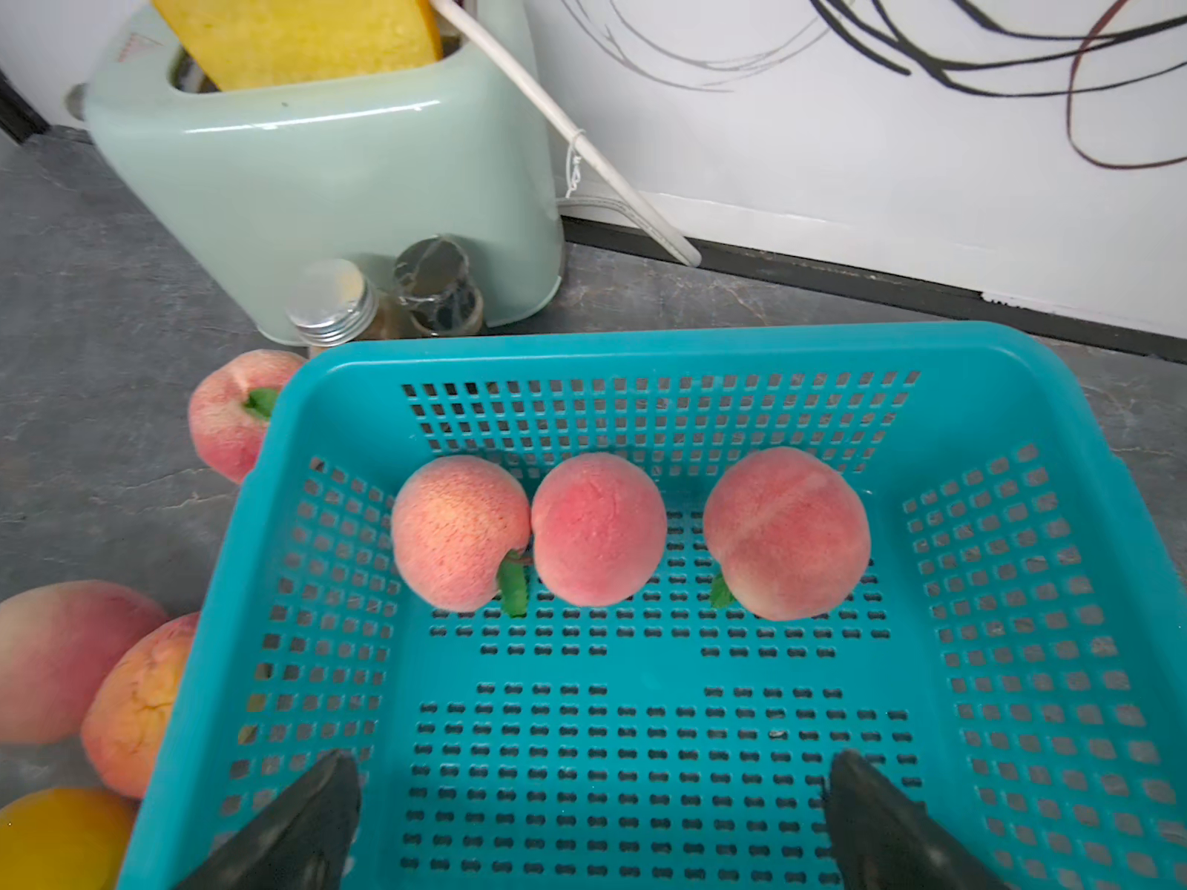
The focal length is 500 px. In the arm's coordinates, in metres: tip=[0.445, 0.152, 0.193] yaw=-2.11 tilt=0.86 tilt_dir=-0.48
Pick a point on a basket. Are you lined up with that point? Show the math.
Basket: at (613, 746)
Where the gripper would land if lowered vertically: (619, 687)
Offset right in the image ≈ -0.003 m
Offset up in the image ≈ -0.026 m
Image right, in the arm's axes = (cos(yaw), sin(yaw)) = (cos(-2.11), sin(-2.11)) = (-0.513, -0.858)
Image up, in the arm's axes = (-sin(yaw), cos(yaw)) = (0.858, -0.513)
Move = offset right · image right + offset up · image up = -0.003 · (-0.513, -0.858) + (-0.026) · (0.858, -0.513) = (-0.021, 0.016) m
Goal = tip + move = (0.445, 0.152) + (-0.021, 0.016) = (0.424, 0.168) m
Distance to move = √((-0.021)² + 0.016²) = 0.026 m
Lined up (within 0.02 m)? 0.026 ≥ 0.02, so no
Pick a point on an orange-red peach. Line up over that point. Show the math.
Orange-red peach: at (599, 508)
Where the gripper would land if lowered vertically: (619, 687)
Offset right in the image ≈ -0.006 m
Offset up in the image ≈ 0.073 m
Image right, in the arm's axes = (cos(yaw), sin(yaw)) = (cos(-2.11), sin(-2.11)) = (-0.513, -0.858)
Image up, in the arm's axes = (-sin(yaw), cos(yaw)) = (0.858, -0.513)
Move = offset right · image right + offset up · image up = -0.006 · (-0.513, -0.858) + 0.073 · (0.858, -0.513) = (0.066, -0.032) m
Goal = tip + move = (0.445, 0.152) + (0.066, -0.032) = (0.511, 0.120) m
Distance to move = √(0.066² + (-0.032)²) = 0.073 m
Lined up before moving (within 0.02 m)? 0.073 ≥ 0.02, so no
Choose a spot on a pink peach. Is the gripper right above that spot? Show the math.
Pink peach: at (232, 400)
Where the gripper would land if lowered vertically: (619, 687)
Offset right in the image ≈ -0.214 m
Offset up in the image ≈ 0.138 m
Image right, in the arm's axes = (cos(yaw), sin(yaw)) = (cos(-2.11), sin(-2.11)) = (-0.513, -0.858)
Image up, in the arm's axes = (-sin(yaw), cos(yaw)) = (0.858, -0.513)
Move = offset right · image right + offset up · image up = -0.214 · (-0.513, -0.858) + 0.138 · (0.858, -0.513) = (0.228, 0.113) m
Goal = tip + move = (0.445, 0.152) + (0.228, 0.113) = (0.673, 0.265) m
Distance to move = √(0.228² + 0.113²) = 0.254 m
Lined up (within 0.02 m)? 0.254 ≥ 0.02, so no
